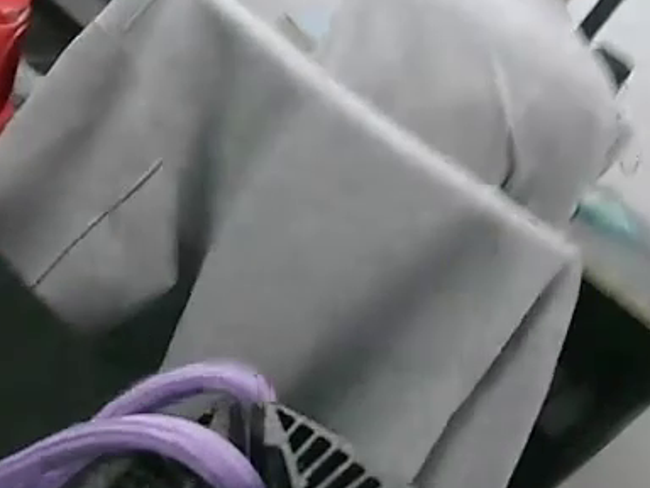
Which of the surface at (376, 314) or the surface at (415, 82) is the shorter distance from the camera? the surface at (376, 314)
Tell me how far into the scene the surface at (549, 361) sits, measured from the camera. about 64.4 centimetres
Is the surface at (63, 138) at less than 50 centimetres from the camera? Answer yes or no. no
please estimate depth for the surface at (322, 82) about 62.1 centimetres
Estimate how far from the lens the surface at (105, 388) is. about 56.5 centimetres
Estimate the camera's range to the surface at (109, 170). about 70.3 centimetres
